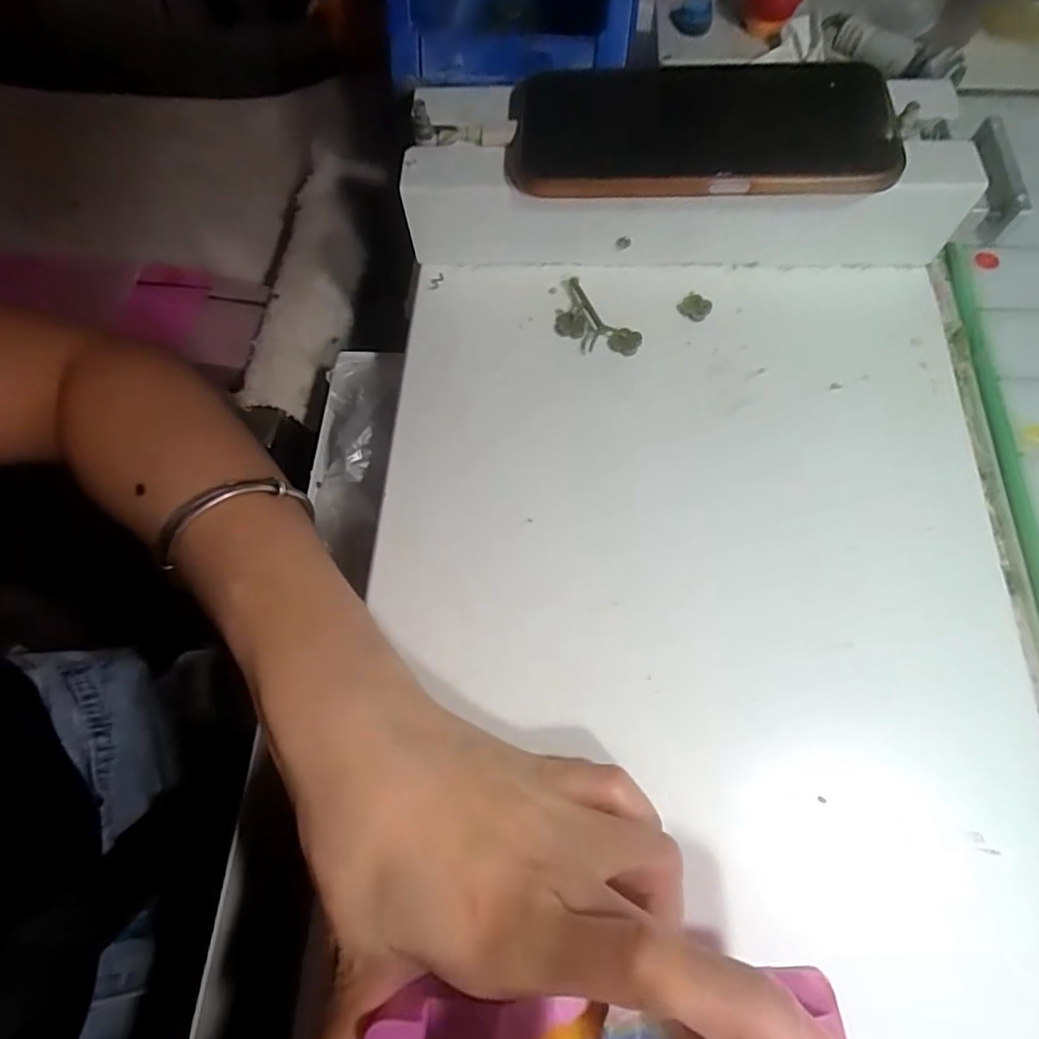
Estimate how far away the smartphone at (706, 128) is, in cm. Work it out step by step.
Edges: (505, 151), (904, 143)
True size across the line of sight ≈ 17.7 cm
Apparent size = √((904 − 505)² + (151 − 143)²) = 399 px
Focal length ≈ 610 px
Depth = focal length × true size / apparent size = 610 × 17.7 / 399 = 27.1 cm
